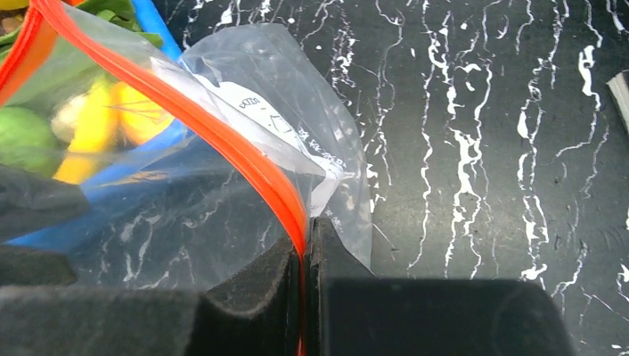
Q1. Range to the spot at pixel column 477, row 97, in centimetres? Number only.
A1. 37.9

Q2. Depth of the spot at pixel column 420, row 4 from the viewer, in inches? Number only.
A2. 16.2

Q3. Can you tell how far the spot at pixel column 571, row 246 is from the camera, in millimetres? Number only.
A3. 336

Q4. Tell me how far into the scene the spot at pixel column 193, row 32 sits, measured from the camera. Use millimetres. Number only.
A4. 462

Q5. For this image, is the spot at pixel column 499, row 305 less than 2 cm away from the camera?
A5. no

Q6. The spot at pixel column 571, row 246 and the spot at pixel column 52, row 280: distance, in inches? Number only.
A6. 15.0

